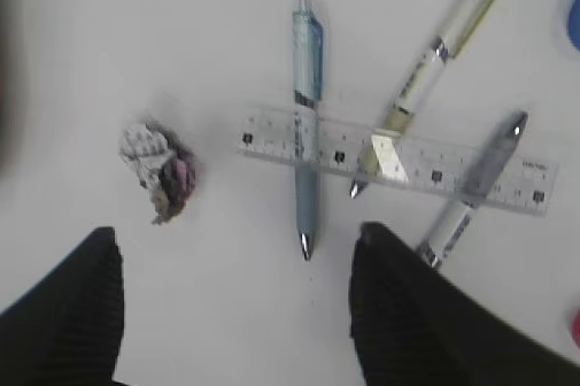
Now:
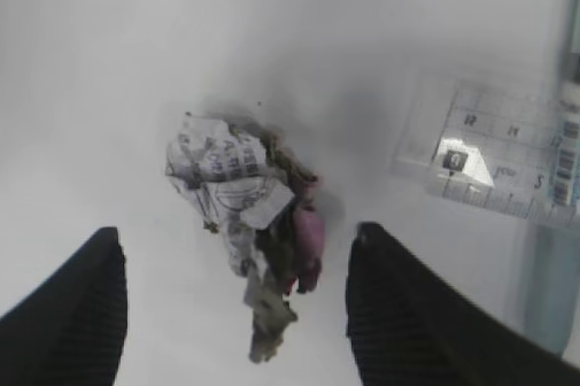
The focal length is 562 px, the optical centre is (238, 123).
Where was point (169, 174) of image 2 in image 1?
[120, 153]
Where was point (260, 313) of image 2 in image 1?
[157, 204]
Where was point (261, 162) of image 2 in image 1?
[165, 147]
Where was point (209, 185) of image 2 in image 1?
[140, 158]
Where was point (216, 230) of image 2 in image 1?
[146, 185]
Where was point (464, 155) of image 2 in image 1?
[251, 136]
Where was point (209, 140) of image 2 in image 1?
[138, 134]
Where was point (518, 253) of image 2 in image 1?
[291, 188]
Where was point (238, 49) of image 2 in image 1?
[154, 95]
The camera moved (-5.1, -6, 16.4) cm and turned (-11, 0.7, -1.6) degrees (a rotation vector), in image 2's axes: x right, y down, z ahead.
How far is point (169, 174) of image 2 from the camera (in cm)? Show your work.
In image 1: (120, 153)
Lens distortion: small
Corrected for the turn = (120, 153) rotated by (11, -0.7, 1.6) degrees = (112, 41)
Parallax in y = 41 - 174 = -133 px
Pixels from centre = 41 - 123 = -82 px
Depth = (focal length × move down - pixels from centre × move ahead) / parallax = (562 × (-6) - (-82) × 16.4) / (-133) = (-3372 - (-1344.8)) / (-133) = -2027.2 / (-133) = 15.2 cm
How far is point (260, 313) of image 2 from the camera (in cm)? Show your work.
In image 1: (157, 204)
Lens distortion: small
Corrected for the turn = (157, 204) rotated by (11, -0.7, 1.6) degrees = (150, 93)
Parallax in y = 93 - 313 = -220 px
Pixels from centre = 93 - 123 = -30 px
Depth = (focal length × move down - pixels from centre × move ahead) / parallax = (562 × (-6) - (-30) × 16.4) / (-220) = (-3372 - (-492)) / (-220) = -2880 / (-220) = 13.1 cm
